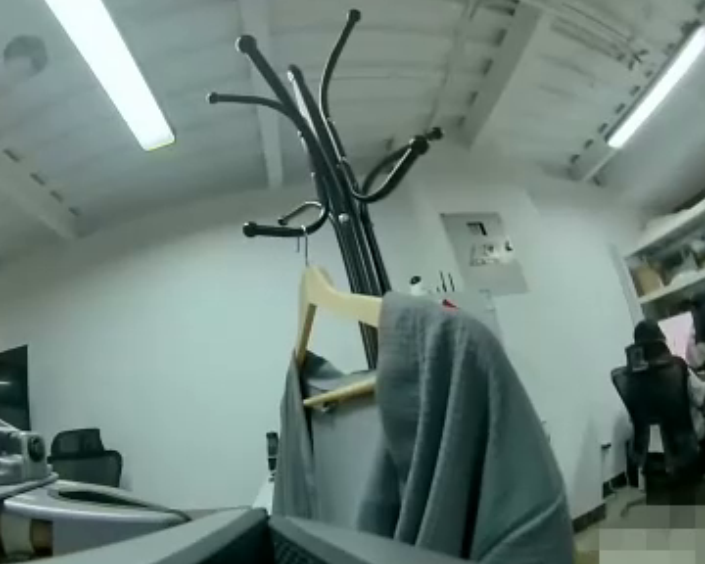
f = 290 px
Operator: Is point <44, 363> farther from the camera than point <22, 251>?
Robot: No
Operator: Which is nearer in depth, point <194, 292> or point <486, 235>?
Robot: Point <194, 292>
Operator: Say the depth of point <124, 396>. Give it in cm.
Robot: Approx. 135 cm
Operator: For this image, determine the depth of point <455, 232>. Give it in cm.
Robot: Approx. 198 cm
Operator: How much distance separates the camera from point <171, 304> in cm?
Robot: Approx. 166 cm
